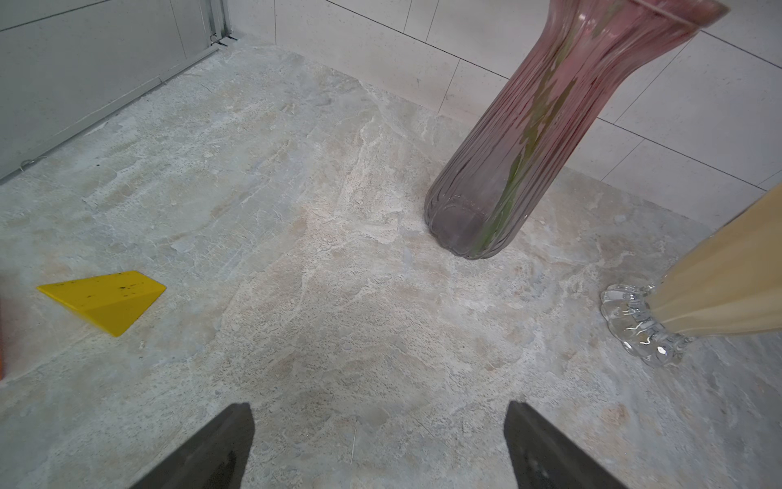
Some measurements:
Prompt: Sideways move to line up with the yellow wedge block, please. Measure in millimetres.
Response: left: 166 millimetres

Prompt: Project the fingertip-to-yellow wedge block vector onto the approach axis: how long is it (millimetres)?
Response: 74 millimetres

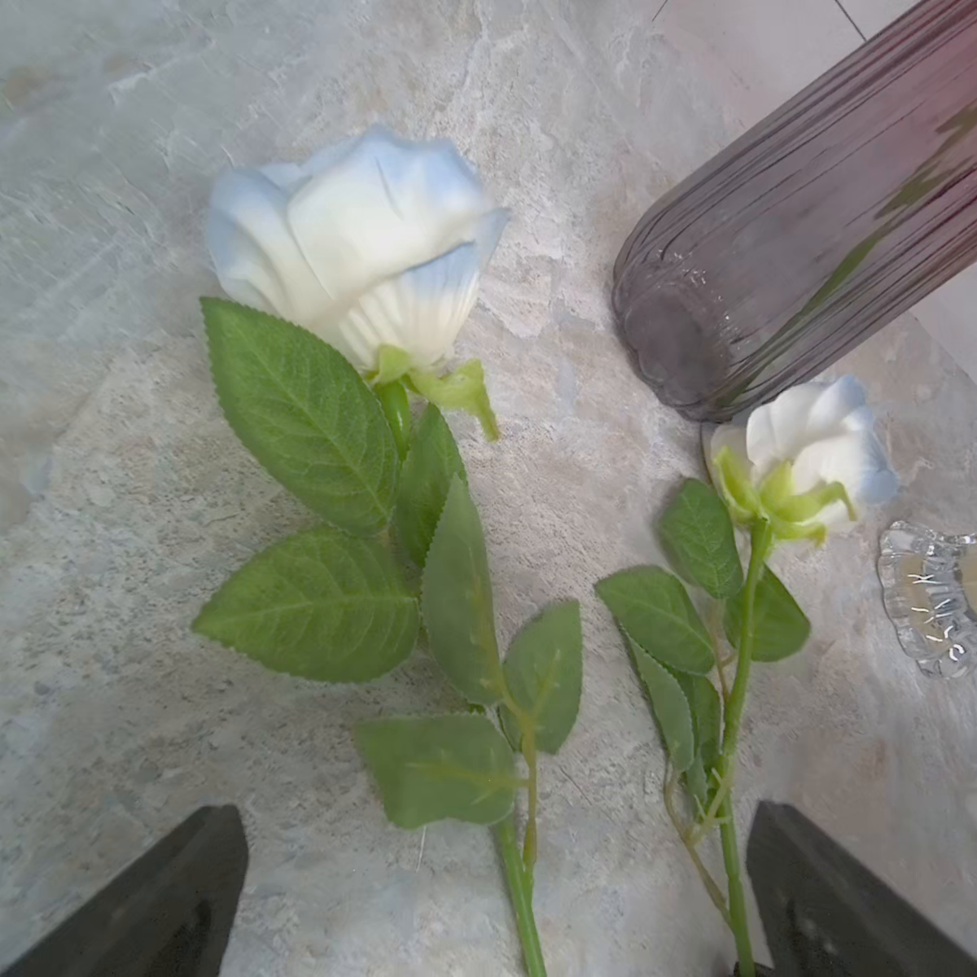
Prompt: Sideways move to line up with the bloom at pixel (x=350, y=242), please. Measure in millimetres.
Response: left: 34 millimetres

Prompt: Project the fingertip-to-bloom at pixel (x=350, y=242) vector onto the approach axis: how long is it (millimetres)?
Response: 75 millimetres

